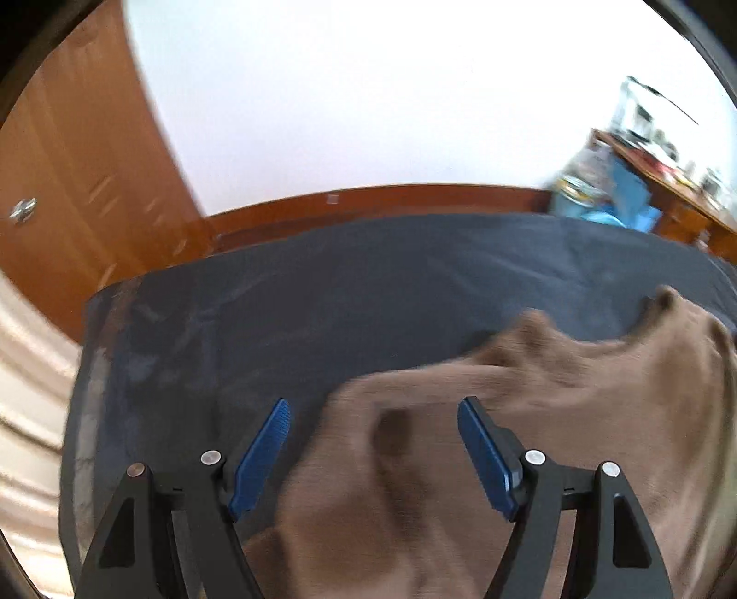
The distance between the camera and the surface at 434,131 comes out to 1040 millimetres.
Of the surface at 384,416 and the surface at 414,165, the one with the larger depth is the surface at 414,165.
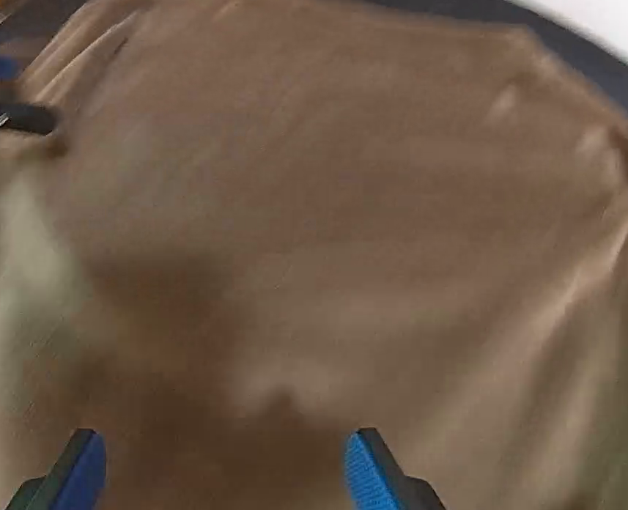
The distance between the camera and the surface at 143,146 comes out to 260 millimetres.
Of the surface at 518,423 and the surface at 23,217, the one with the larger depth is the surface at 23,217.
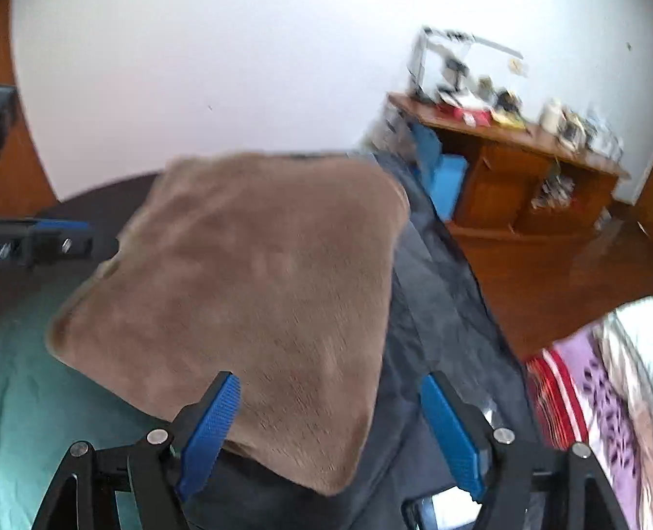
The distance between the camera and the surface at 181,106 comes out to 1150 millimetres.
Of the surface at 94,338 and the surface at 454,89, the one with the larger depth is the surface at 454,89.
